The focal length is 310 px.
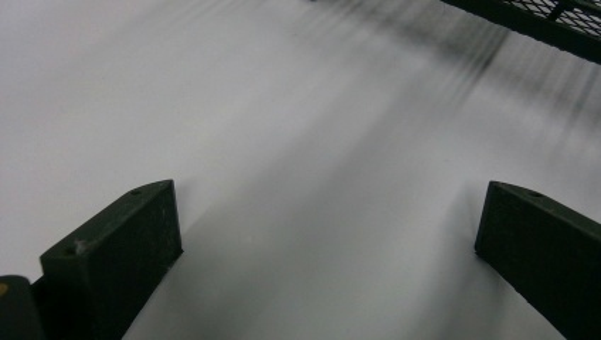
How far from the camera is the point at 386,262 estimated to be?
0.391ft

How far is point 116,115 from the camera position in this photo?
5.75 inches

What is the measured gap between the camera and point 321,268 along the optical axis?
118 millimetres

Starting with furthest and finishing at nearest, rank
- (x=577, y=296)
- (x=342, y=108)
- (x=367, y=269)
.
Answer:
(x=342, y=108) > (x=367, y=269) > (x=577, y=296)

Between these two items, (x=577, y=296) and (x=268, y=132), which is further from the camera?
(x=268, y=132)

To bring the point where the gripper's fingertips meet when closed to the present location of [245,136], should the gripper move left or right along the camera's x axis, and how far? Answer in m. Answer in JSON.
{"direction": "left", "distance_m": 0.035}

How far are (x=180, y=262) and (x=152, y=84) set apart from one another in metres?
0.093

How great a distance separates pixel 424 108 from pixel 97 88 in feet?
0.541

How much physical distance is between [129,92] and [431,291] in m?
0.163

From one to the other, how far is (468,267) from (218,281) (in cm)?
9.7

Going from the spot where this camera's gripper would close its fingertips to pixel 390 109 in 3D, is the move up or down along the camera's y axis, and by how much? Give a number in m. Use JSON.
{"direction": "up", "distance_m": 0.036}

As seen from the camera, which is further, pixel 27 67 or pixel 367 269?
pixel 27 67

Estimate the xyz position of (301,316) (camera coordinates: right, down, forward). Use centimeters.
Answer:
(0.1, 5.3, 11.0)

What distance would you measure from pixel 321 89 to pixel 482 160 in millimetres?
84

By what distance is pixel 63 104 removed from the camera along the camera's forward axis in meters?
0.148

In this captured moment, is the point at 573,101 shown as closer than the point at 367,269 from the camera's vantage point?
No

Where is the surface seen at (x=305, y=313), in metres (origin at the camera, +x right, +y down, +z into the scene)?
(0.002, 0.052, 0.111)

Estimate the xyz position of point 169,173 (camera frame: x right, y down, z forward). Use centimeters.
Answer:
(-5.6, 0.2, 13.3)

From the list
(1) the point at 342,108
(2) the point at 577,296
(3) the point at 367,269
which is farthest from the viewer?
(1) the point at 342,108

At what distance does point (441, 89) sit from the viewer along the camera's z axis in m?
0.159

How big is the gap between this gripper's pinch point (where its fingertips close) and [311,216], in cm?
2.0

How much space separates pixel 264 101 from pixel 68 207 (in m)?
0.096

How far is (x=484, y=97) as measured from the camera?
0.517ft

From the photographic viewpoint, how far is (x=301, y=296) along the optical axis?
113mm

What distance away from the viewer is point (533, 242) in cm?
7.7

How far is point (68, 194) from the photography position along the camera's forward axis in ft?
0.419

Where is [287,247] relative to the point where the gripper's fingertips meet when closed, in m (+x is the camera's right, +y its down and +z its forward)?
(-0.015, 0.024, 0.009)
